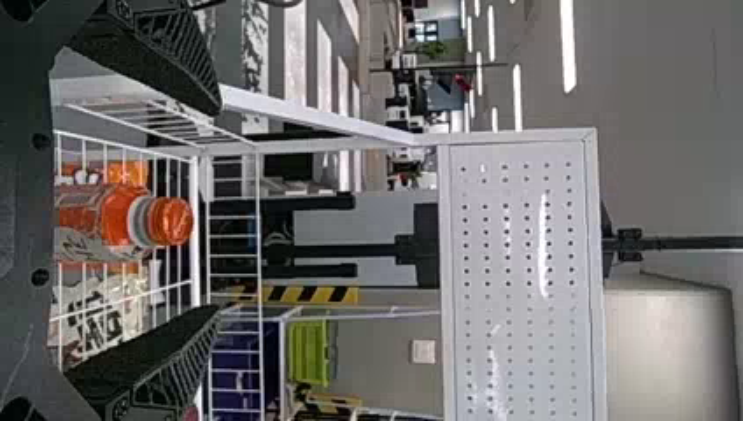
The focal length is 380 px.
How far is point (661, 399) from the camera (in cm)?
188.9
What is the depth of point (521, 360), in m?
0.464
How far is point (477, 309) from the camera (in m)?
0.473
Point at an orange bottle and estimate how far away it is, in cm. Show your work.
Pixel: (116, 221)
Opposite edges: (123, 185), (123, 262)
Size in the image = 262 - 185 = 77 px
Real size ~ 6.1 cm
Depth = focal length * real size / size in the image = 380 * 6.1 / 77 = 30.1 cm
